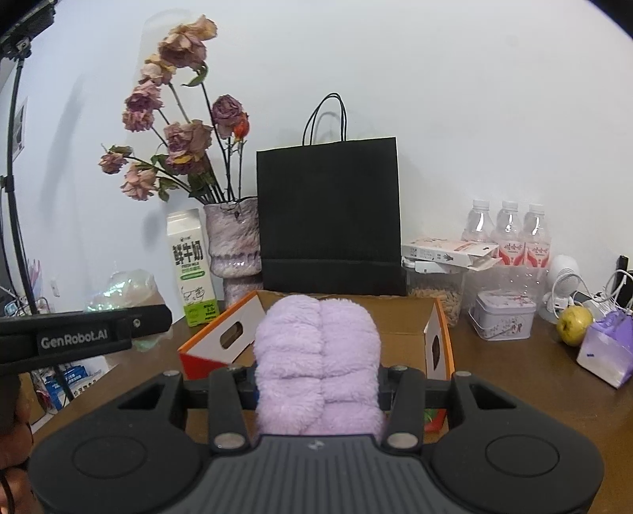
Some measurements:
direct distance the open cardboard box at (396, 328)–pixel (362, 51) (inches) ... 21.4
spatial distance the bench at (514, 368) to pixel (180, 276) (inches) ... 23.9
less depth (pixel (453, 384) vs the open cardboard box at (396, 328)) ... pixel (453, 384)
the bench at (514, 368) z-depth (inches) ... 13.7
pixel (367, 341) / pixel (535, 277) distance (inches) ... 20.8
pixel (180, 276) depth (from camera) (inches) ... 21.2
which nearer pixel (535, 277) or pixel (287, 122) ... pixel (535, 277)
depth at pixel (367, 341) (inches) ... 4.2
